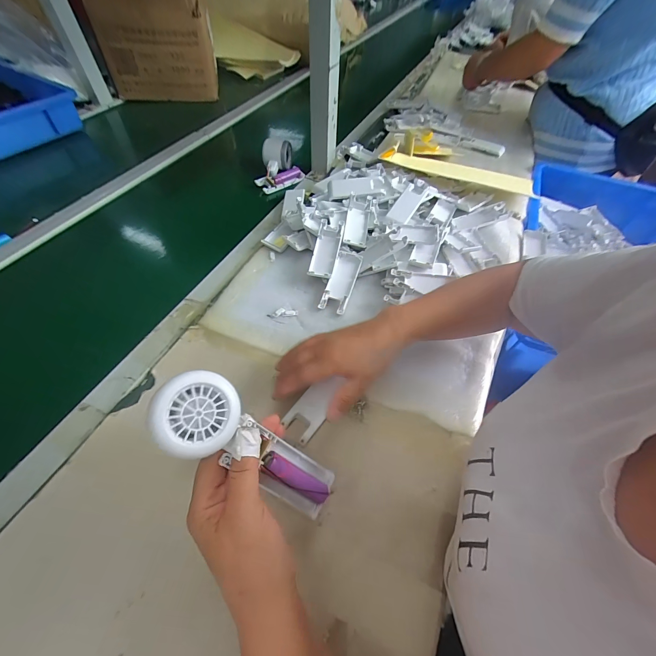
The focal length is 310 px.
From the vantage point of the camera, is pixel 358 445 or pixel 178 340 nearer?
pixel 358 445

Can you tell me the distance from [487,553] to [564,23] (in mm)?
879

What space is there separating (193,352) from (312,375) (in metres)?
0.187

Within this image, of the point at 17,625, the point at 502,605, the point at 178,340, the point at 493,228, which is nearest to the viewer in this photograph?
the point at 502,605

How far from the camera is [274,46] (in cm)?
100.5

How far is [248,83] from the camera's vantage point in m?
1.048

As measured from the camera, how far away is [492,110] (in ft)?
2.929

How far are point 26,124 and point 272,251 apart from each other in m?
0.643

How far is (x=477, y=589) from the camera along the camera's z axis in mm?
197

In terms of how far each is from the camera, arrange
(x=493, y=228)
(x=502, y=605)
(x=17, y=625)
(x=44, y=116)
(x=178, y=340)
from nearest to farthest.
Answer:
(x=502, y=605) → (x=17, y=625) → (x=178, y=340) → (x=493, y=228) → (x=44, y=116)

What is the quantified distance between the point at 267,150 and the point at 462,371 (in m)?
0.589

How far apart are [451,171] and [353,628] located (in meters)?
0.783

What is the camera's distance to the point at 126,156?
0.944m

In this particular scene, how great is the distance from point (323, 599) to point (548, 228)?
78.8 cm

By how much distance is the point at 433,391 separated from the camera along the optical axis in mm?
402

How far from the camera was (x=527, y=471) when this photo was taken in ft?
0.711

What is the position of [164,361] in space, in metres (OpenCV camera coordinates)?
(-0.213, 0.043, 0.406)

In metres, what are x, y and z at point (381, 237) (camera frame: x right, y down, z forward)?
(0.086, -0.147, 0.502)

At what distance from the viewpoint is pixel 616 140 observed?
69.3 cm

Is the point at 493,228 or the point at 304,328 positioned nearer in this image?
the point at 304,328

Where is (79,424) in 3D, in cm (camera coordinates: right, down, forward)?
(-28.8, 11.2, 36.0)

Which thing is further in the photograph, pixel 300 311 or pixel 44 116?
pixel 44 116

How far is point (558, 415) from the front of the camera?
0.217 m
